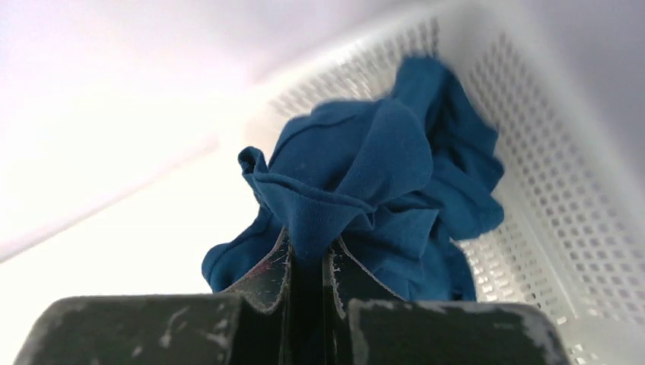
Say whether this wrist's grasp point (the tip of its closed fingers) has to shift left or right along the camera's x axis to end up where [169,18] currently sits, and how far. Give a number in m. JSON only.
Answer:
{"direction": "left", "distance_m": 0.102}

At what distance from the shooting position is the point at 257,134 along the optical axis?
12.43 inches

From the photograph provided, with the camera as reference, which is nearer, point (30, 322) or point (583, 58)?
point (583, 58)

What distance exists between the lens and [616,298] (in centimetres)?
26.7

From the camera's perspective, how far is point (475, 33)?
0.298 m

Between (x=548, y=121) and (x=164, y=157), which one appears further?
(x=164, y=157)

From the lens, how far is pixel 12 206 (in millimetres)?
359

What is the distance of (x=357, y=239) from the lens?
139mm

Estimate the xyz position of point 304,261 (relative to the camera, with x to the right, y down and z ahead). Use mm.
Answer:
(-6, 24, 103)

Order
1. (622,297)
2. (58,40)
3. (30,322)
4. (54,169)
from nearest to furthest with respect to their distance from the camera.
(58,40), (622,297), (54,169), (30,322)

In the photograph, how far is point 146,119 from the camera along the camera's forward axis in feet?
1.033

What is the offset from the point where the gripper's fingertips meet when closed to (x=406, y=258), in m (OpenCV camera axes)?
(0.043, 0.014, 0.003)

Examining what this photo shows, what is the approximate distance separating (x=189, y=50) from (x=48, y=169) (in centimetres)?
20.2

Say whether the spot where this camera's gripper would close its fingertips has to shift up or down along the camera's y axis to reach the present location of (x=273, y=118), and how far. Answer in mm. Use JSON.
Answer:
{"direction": "up", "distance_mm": 85}

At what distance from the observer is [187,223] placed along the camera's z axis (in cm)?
42.5

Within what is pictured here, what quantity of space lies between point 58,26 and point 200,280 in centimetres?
30.2

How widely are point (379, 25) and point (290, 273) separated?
28.2 cm

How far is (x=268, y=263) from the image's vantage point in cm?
9.7

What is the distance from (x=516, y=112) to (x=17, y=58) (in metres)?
0.385

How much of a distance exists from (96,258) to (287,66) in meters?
0.376

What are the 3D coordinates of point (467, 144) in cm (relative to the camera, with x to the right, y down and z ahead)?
(13.8, -3.9, 31.3)

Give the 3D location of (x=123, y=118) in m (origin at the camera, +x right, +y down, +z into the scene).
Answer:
(-0.183, -0.061, 0.300)

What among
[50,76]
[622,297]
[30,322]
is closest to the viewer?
[50,76]

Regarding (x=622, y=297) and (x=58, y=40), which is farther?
(x=622, y=297)

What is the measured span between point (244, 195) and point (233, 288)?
13.48 inches

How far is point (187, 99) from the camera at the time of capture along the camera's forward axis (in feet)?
1.026

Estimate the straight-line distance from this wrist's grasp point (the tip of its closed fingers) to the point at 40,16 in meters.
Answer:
0.204
